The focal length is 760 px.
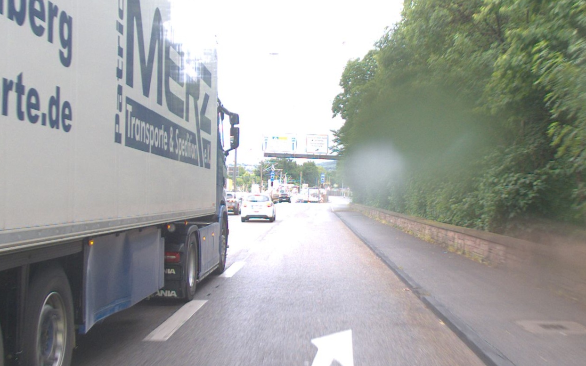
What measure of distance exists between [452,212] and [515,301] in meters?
13.4

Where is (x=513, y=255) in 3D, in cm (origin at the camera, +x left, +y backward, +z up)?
(-412, -1398, -129)

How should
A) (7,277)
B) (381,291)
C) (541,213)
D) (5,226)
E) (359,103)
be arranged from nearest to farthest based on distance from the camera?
1. (5,226)
2. (7,277)
3. (381,291)
4. (541,213)
5. (359,103)

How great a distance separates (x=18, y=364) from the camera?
467 cm

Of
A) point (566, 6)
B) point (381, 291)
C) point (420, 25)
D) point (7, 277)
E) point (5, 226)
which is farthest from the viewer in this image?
point (420, 25)

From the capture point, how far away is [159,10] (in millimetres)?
7941

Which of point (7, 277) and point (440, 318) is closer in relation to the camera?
point (7, 277)

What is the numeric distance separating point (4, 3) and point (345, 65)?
2331 inches

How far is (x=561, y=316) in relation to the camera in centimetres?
907

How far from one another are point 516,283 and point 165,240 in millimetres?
5749

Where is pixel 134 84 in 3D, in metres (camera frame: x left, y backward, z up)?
(1.42, -6.91, 0.84)

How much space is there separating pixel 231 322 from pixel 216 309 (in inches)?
40.1

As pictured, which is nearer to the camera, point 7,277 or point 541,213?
point 7,277

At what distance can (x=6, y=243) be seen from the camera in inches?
162

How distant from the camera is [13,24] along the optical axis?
13.7 feet

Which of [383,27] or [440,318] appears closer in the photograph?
[440,318]

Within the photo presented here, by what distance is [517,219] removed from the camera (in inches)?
692

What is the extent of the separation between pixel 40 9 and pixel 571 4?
12151mm

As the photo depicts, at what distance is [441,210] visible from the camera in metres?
24.8

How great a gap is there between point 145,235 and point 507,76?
1041 cm

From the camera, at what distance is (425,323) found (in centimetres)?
891

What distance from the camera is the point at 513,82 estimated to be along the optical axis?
1605 cm

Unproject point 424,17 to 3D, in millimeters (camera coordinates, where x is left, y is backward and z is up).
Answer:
(-3738, -21437, 4461)
